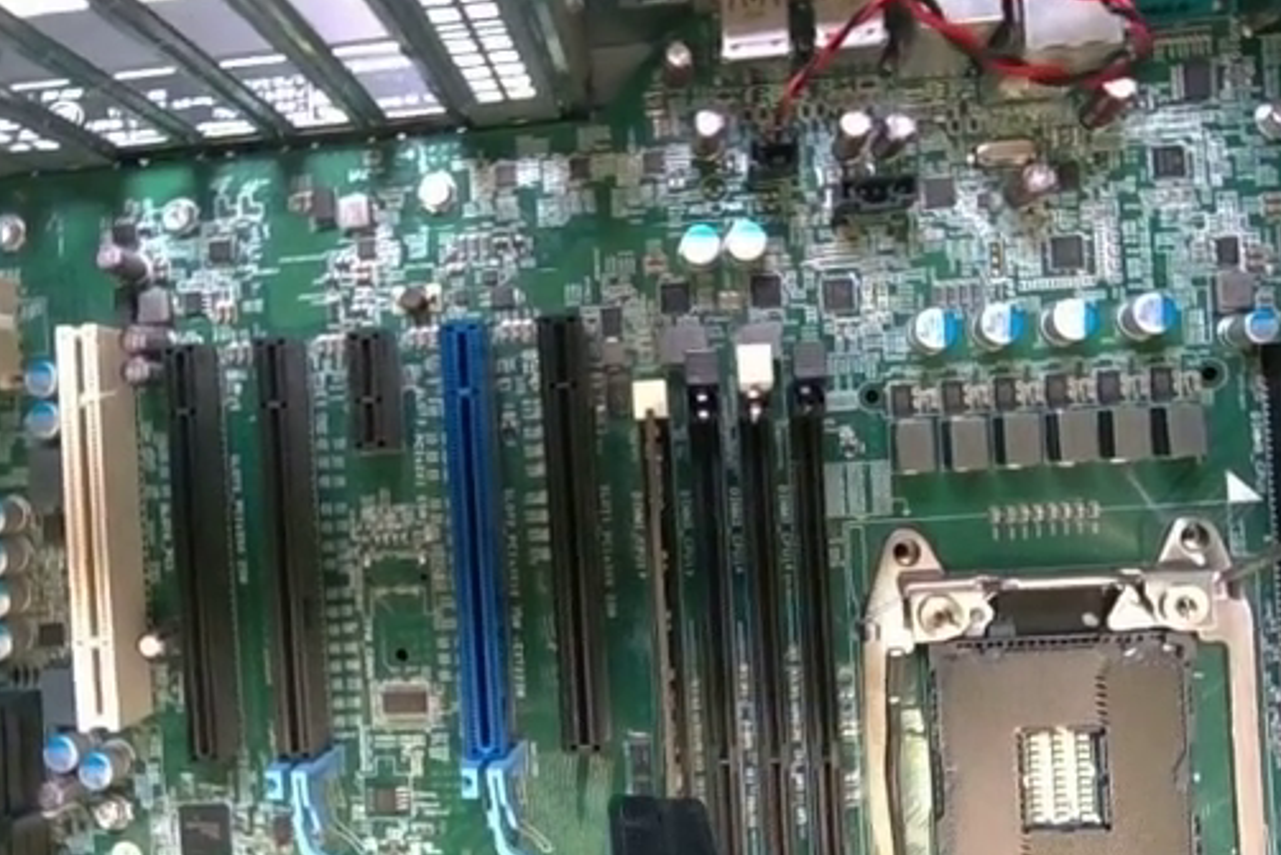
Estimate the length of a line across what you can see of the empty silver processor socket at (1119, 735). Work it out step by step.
Real size ≈ 7.8 cm
Opposite edges: (865, 743), (1261, 732)
Apparent size = √((1261 − 865)² + (743 − 732)²) = 396 px
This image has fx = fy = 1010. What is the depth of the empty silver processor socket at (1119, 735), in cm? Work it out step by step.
Depth = focal length × real size / apparent size = 1010 × 7.8 / 396 = 19.9 cm
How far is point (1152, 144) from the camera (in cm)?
20.1
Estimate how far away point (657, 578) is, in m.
0.207
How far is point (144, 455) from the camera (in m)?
0.223
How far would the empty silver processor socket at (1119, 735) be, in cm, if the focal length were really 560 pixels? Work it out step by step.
Depth = focal length × real size / apparent size = 560 × 7.8 / 396 = 11.0 cm
